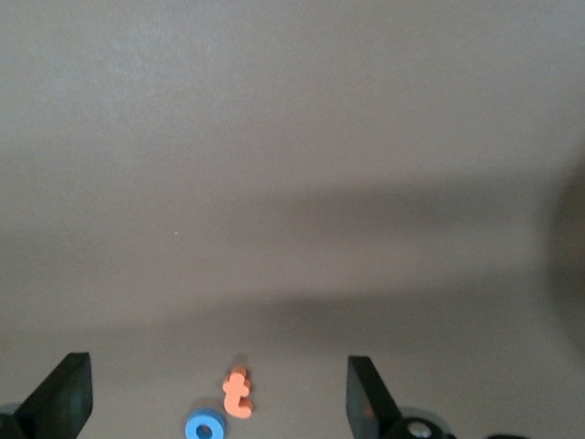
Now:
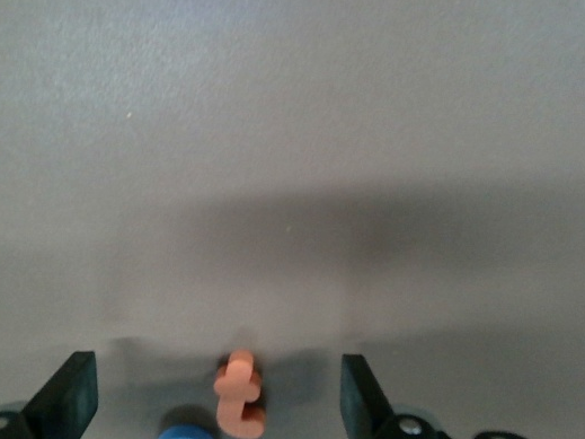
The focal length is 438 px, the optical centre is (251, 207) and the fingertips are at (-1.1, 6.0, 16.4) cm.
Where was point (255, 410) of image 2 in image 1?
[246, 401]
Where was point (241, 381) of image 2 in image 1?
[239, 384]
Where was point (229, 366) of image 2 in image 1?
[231, 376]
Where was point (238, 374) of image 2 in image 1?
[237, 380]
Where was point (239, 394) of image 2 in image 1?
[237, 392]
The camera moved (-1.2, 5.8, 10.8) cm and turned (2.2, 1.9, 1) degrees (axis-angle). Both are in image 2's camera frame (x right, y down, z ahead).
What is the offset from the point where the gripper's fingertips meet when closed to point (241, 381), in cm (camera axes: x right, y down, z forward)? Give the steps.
Same point in image 1: (239, 384)
Lens distortion: small, but there's too little parallax to triangulate reliably
Estimated depth ≈ 15.6 cm
Right of the camera = (x - centre x) × depth / focal length = (241 - 251) × 15.6 / 438 = -0.4 cm
Down from the camera = (y - centre y) × depth / focal length = (381 - 207) × 15.6 / 438 = 6.2 cm
Offset = (right, down, depth) - fingertips = (-0.4, 6.2, 15.6) - (-1.1, 6.0, 16.4) = (0.7, 0.2, -0.8) cm
Between the fingers? yes
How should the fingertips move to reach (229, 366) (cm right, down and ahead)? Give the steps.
Same point in image 1: (231, 376)
Lens distortion: small, but there's too little parallax to triangulate reliably
Estimated depth ≈ 15.7 cm
Right of the camera = (x - centre x) × depth / focal length = (229 - 251) × 15.7 / 438 = -0.8 cm
Down from the camera = (y - centre y) × depth / focal length = (366 - 207) × 15.7 / 438 = 5.7 cm
Offset = (right, down, depth) - fingertips = (-0.8, 5.7, 15.7) - (-1.1, 6.0, 16.4) = (0.3, -0.3, -0.7) cm
Between the fingers? yes
